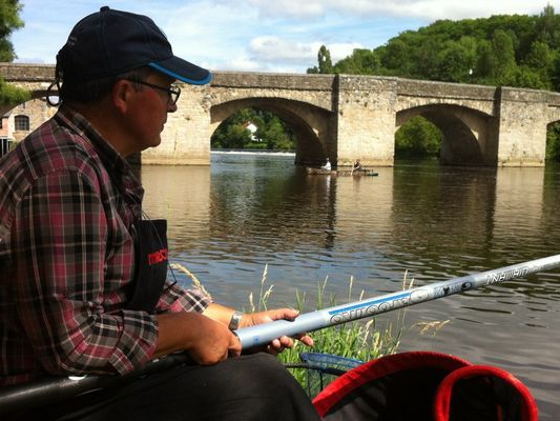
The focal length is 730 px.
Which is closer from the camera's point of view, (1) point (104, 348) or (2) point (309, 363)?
(1) point (104, 348)

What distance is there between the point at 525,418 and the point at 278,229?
1063cm

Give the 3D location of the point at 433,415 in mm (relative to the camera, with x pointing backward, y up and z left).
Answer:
(-2046, -574, -431)

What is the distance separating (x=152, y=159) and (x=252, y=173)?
4.55 meters

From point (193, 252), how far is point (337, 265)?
206cm

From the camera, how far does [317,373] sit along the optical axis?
98.3 inches

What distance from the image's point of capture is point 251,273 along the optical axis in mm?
8481

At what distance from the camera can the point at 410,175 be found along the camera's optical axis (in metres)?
31.5

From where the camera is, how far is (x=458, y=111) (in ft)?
130

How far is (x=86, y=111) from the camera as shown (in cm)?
176

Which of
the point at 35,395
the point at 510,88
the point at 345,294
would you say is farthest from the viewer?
the point at 510,88

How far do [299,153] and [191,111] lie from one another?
10579mm

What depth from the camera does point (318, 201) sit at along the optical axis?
1796cm

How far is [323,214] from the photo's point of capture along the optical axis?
592 inches

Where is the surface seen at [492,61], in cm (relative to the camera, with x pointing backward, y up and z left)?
(-7035, 1436, -2050)

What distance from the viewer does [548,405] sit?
4675mm

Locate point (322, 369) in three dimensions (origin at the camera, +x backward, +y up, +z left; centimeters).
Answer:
(-246, -54, -14)

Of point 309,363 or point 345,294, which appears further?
point 345,294

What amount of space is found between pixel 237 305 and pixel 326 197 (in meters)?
12.7

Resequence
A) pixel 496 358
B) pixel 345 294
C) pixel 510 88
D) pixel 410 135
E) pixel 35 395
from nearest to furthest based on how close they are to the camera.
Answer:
pixel 35 395 → pixel 496 358 → pixel 345 294 → pixel 510 88 → pixel 410 135

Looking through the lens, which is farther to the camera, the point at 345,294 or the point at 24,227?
the point at 345,294

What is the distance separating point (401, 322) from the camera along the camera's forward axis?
6.32 metres

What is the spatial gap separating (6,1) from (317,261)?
7.96 metres
